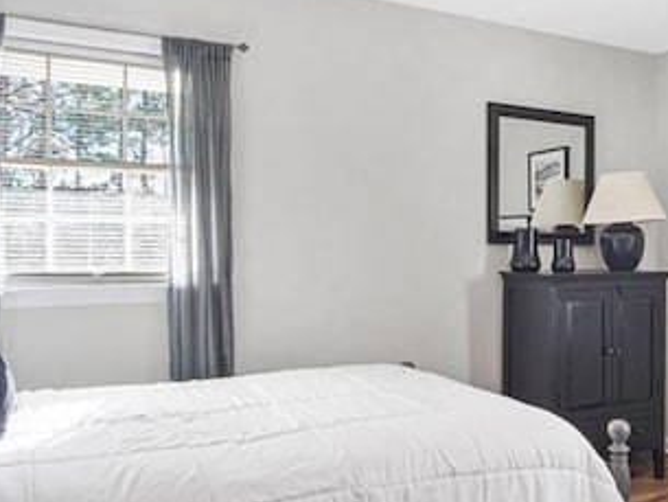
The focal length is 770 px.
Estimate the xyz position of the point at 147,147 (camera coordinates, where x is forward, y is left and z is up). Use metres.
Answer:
(3.55, 0.78, 0.44)

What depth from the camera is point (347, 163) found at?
3847mm

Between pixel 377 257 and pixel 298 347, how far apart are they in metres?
0.60

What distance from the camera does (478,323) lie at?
4170 millimetres

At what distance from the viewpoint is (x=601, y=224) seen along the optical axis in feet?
13.9

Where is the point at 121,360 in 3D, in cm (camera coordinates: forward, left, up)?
(347, 88, -47)

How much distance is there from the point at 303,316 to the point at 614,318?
1654 mm

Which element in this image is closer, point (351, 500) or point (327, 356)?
point (351, 500)

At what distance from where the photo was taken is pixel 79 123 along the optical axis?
11.3ft

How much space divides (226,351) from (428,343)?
42.7 inches

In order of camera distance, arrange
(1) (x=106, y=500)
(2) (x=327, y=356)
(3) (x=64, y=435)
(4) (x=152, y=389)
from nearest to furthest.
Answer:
1. (1) (x=106, y=500)
2. (3) (x=64, y=435)
3. (4) (x=152, y=389)
4. (2) (x=327, y=356)

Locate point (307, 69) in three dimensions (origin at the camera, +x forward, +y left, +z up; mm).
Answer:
(3782, 111, 869)

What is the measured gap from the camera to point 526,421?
2.30 m

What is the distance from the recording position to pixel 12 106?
3362 millimetres

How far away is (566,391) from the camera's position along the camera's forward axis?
382cm

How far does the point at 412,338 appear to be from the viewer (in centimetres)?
400

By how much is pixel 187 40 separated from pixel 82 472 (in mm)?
2145

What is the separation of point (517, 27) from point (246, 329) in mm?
2256

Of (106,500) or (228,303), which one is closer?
(106,500)

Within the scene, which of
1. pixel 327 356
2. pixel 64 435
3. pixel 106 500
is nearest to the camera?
pixel 106 500

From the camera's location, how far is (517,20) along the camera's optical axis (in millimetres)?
4159

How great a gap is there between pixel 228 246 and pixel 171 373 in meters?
0.60

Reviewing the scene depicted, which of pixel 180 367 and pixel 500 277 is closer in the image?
pixel 180 367
